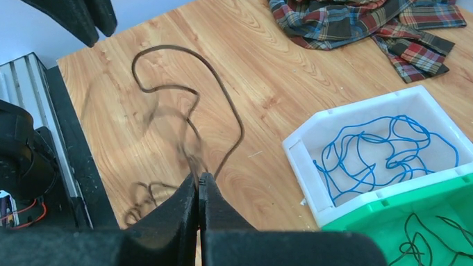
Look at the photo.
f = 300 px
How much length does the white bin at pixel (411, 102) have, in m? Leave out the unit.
0.186
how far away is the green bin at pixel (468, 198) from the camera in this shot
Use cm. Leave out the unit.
33.1
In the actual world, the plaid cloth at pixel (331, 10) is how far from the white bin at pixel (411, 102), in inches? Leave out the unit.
9.6
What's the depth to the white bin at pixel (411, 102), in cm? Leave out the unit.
37.4
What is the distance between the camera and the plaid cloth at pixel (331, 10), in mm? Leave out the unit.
529
